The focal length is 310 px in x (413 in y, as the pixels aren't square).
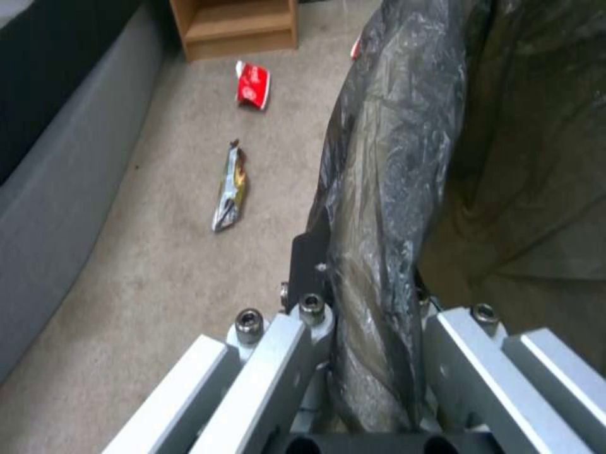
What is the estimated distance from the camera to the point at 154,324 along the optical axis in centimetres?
60.1

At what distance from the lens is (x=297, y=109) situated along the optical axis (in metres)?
0.928

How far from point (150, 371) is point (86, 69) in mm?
544

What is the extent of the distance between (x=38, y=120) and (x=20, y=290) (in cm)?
24.6

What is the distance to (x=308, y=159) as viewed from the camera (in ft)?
2.649

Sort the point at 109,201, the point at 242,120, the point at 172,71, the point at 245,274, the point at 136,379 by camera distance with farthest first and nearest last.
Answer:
1. the point at 172,71
2. the point at 242,120
3. the point at 109,201
4. the point at 245,274
5. the point at 136,379

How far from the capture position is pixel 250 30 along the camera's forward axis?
1090mm

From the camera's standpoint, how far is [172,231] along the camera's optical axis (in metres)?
0.722

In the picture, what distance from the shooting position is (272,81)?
1.020 metres

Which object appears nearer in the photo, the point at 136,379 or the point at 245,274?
the point at 136,379

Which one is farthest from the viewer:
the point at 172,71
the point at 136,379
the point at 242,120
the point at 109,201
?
the point at 172,71

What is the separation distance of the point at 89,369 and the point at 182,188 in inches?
14.40

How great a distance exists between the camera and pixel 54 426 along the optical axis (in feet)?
1.679

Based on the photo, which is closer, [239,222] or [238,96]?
[239,222]

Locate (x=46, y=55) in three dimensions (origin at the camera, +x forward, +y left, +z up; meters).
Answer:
(0.611, 0.504, 0.265)

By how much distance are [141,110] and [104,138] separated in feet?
0.717

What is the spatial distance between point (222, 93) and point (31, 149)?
538 millimetres

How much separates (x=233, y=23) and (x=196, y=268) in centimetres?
77.7

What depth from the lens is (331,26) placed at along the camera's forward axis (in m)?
1.190

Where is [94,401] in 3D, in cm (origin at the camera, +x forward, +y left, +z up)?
(53.2, 35.6, -21.4)

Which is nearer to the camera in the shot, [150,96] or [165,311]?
[165,311]

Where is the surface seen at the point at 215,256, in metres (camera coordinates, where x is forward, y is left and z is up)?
(0.671, 0.187, -0.037)

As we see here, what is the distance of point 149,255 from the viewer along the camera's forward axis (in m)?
0.689
